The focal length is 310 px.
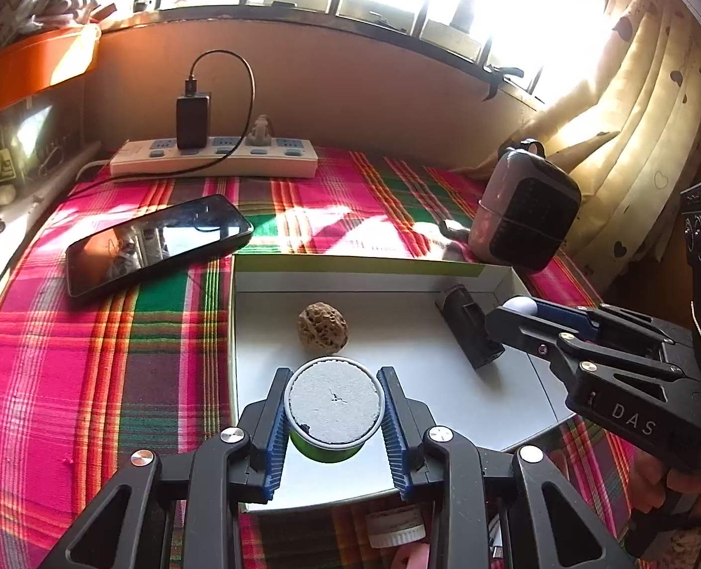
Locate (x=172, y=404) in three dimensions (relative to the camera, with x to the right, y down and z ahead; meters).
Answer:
(-0.097, 0.065, 0.138)

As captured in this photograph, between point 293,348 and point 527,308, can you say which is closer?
point 527,308

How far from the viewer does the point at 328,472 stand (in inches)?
5.33

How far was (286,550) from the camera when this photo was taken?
0.334 ft

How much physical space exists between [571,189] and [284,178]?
0.325 meters

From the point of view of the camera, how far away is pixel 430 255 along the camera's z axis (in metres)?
0.299

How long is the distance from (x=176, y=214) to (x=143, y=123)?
0.984ft

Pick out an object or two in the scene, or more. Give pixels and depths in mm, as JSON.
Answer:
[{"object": "grey-white lid", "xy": [332, 405], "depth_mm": 94}, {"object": "walnut", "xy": [321, 324], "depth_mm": 170}, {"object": "phone", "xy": [155, 242], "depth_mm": 202}, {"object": "white screw cap", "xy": [394, 527], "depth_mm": 103}, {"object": "white tray", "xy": [498, 408], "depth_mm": 190}, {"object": "black clip-like block", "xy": [471, 324], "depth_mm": 212}]

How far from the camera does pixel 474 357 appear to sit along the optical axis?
20.7 cm

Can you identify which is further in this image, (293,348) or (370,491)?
(293,348)

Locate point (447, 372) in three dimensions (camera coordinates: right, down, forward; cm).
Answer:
(6.8, 6.1, 20.0)

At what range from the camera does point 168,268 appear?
0.197 m

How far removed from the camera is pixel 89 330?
0.146 meters

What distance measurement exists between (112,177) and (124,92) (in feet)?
0.681

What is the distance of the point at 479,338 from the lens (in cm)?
20.5

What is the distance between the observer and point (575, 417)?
0.200m

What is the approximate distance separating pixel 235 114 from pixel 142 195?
226mm

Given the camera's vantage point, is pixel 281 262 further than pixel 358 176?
No
